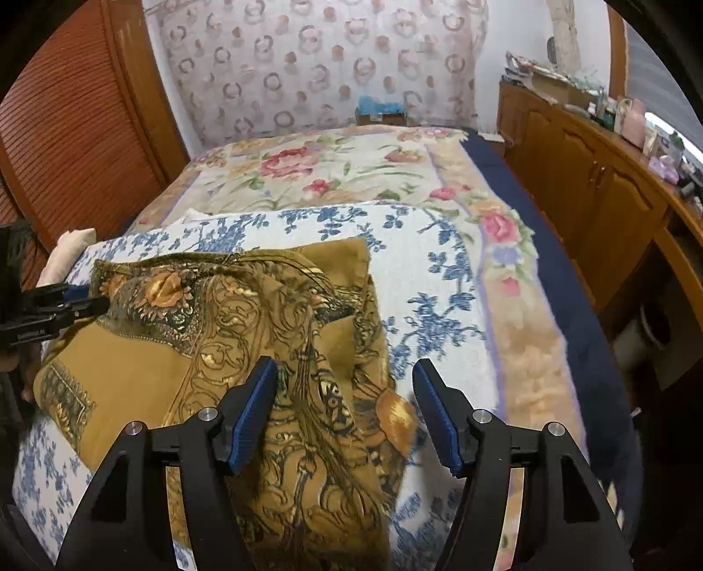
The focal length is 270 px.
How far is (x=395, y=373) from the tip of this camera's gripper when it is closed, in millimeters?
33

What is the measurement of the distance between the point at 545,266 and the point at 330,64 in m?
1.76

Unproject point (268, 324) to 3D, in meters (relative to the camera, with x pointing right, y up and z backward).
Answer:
(-0.036, -0.016, -0.125)

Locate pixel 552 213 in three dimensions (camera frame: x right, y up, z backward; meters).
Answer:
(1.093, 0.406, -1.065)

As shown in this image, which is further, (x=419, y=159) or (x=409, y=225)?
(x=419, y=159)

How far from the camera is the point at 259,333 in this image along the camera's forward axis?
0.407 ft

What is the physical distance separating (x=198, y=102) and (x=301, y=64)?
84.8cm

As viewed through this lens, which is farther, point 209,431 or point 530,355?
point 530,355

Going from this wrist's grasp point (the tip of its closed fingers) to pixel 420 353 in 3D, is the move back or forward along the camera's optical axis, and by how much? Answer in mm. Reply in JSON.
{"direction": "forward", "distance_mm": 20}

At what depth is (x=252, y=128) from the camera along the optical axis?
170.3 centimetres

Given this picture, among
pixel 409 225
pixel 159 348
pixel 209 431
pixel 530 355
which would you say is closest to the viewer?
pixel 209 431

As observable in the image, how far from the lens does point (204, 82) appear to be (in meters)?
1.36

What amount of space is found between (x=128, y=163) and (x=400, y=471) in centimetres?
138.5

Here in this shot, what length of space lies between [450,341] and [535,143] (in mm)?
1624

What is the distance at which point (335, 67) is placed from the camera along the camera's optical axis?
1349 mm

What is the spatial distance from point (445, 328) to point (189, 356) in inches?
5.79

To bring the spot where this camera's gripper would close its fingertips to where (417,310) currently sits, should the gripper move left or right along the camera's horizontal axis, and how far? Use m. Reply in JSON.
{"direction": "right", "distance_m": 0.046}

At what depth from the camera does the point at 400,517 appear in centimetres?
9.4

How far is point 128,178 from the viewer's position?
84.3 centimetres

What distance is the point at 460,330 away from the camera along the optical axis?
153 millimetres

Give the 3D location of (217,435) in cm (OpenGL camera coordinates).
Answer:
(-3.7, -4.2, -6.5)

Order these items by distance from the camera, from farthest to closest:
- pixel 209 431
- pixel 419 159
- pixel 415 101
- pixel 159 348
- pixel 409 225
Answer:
pixel 415 101, pixel 419 159, pixel 409 225, pixel 159 348, pixel 209 431

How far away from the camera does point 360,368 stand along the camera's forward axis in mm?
125

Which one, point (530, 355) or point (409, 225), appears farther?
point (530, 355)

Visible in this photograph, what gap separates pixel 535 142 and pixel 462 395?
5.520 feet

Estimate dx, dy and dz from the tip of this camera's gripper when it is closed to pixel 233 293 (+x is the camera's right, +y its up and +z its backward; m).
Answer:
(-0.061, 0.035, -0.010)

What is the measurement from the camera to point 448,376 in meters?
0.14
